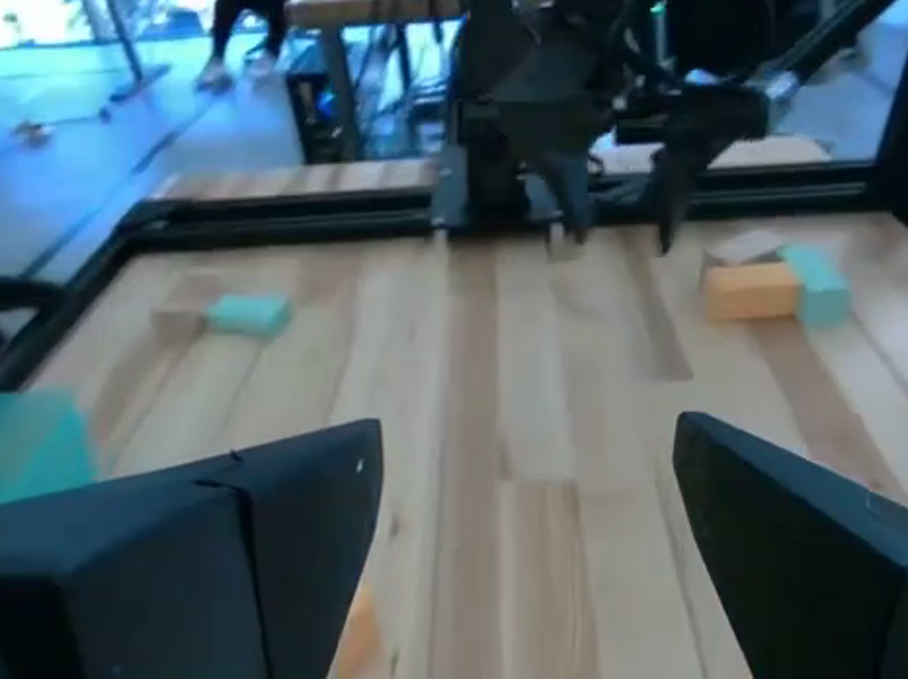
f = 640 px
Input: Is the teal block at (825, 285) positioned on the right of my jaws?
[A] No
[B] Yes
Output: B
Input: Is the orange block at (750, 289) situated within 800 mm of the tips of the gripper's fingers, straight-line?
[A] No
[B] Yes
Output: B
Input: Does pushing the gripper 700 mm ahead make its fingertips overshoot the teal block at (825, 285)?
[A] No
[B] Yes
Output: B
